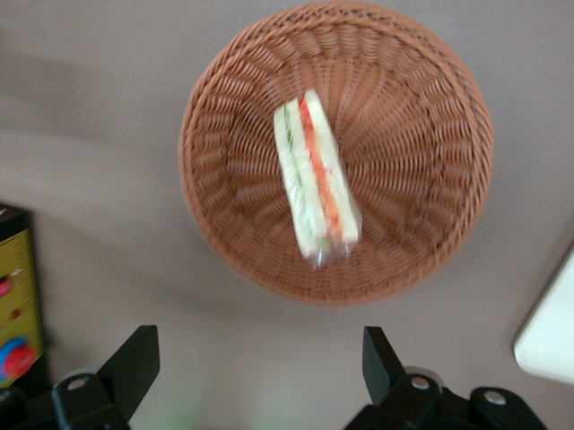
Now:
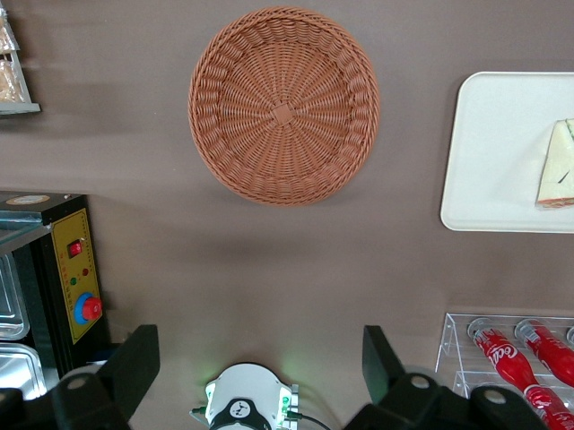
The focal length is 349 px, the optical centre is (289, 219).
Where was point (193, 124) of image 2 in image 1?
[184, 164]
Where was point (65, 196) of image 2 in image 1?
[1, 211]
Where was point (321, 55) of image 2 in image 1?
[408, 94]
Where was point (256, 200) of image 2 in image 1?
[260, 286]
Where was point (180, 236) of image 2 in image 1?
[151, 289]
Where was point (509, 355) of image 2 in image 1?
out of view
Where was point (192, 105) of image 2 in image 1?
[186, 134]
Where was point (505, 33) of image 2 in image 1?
out of view
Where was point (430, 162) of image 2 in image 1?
[525, 278]
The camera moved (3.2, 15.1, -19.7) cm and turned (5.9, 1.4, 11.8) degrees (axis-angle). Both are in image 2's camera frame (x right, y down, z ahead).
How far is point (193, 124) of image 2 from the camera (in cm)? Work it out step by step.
Match in image 1: (184, 164)
Lens distortion: small
Corrected for the turn = (184, 164) rotated by (-5.9, -1.4, -11.8) degrees = (170, 223)
Disparity in y = 223 - 124 = 99 px
Pixels from centre = 223 - 219 = 4 px
Depth = (focal length * move down - pixels from centre * move ahead) / disparity = (349 * 15.1 - 4 * (-19.7)) / 99 = (5269.9 - (-78.8)) / 99 = 5348.7 / 99 = 54.0 cm
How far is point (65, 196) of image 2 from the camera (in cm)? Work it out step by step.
Match in image 1: (1, 211)
Lens distortion: small
Corrected for the turn = (1, 211) rotated by (-5.9, -1.4, -11.8) degrees = (-9, 309)
Disparity in y = 309 - 196 = 113 px
Pixels from centre = 309 - 219 = 90 px
Depth = (focal length * move down - pixels from centre * move ahead) / disparity = (349 * 15.1 - 90 * (-19.7)) / 113 = (5269.9 - (-1773)) / 113 = 7042.9 / 113 = 62.3 cm
